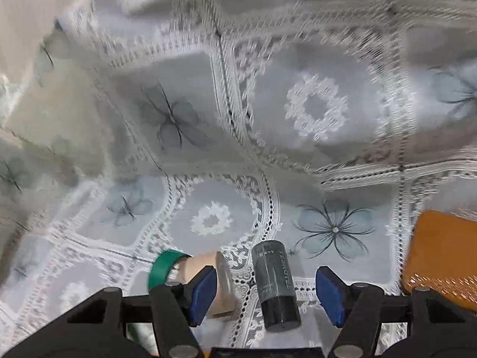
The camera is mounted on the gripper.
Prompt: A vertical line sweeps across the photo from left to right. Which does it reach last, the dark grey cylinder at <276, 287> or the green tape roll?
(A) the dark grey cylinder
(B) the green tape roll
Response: (A)

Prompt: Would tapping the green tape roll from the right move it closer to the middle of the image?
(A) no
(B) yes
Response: (A)

